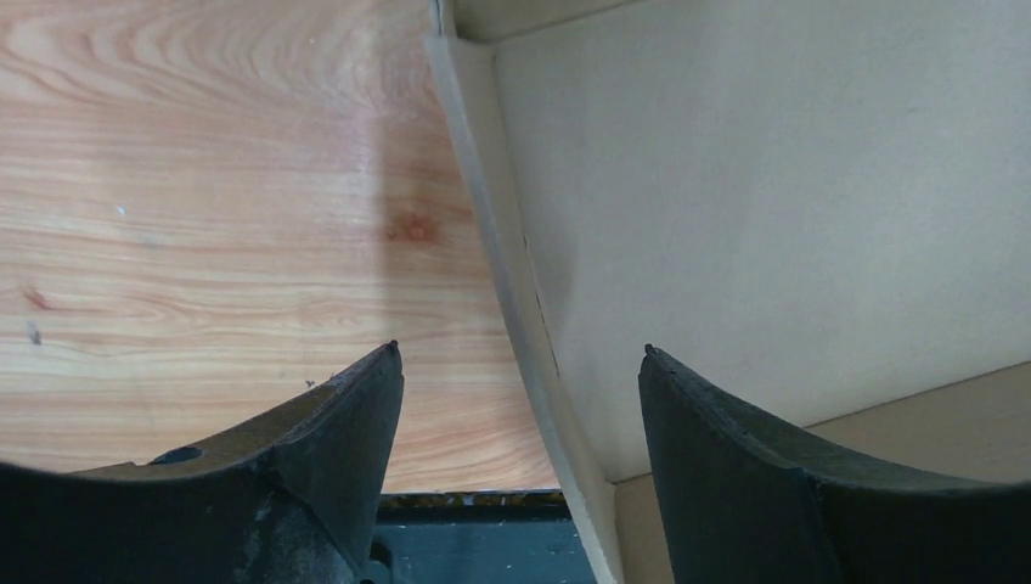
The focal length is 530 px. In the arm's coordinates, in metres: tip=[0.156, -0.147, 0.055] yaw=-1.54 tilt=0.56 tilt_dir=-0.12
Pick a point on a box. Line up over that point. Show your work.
Box: pixel (745, 167)
Where the gripper would land: (507, 301)
Gap right in the image ≈ 0.084 m
Gap up in the image ≈ 0.050 m
Image right, in the arm's axes = (cos(yaw), sin(yaw)) = (cos(-1.54), sin(-1.54)) = (0.031, -1.000)
Image up, in the arm's axes = (-sin(yaw), cos(yaw)) = (1.000, 0.031)
Move = gap right × image right + gap up × image up = 0.084 × (0.031, -1.000) + 0.050 × (1.000, 0.031) = (0.053, -0.082) m
Goal = tip + move = (0.156, -0.147) + (0.053, -0.082) = (0.209, -0.229) m
Length of the move = √(0.053² + (-0.082)²) = 0.098 m
Lined up already (within 0.02 m)? 0.098 ≥ 0.02, so no
